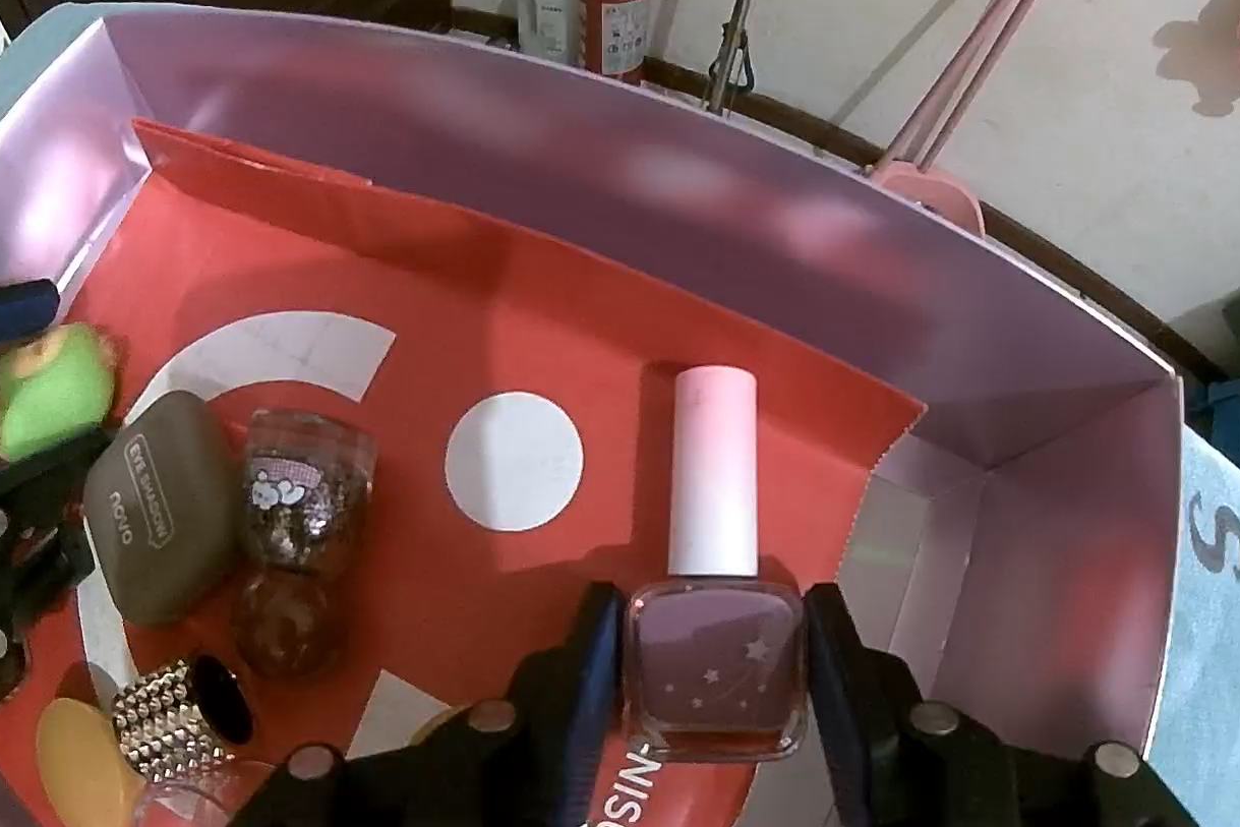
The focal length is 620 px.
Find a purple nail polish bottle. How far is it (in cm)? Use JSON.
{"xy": [711, 639], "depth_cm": 10.8}
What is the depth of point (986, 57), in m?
0.777
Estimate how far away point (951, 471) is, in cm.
15.2
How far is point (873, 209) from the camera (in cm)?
9.5
